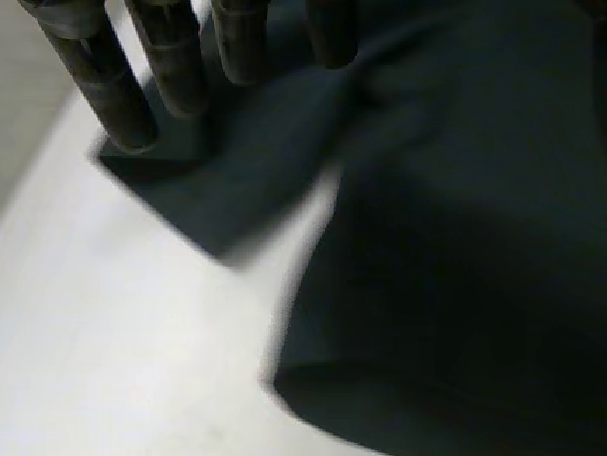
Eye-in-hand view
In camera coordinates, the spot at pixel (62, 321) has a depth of 52.4 cm.
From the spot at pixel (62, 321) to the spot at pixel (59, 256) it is 9.2 cm.
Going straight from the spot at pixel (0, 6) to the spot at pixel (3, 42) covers 4.1 cm.
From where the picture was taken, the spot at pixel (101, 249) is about 54.3 cm away.
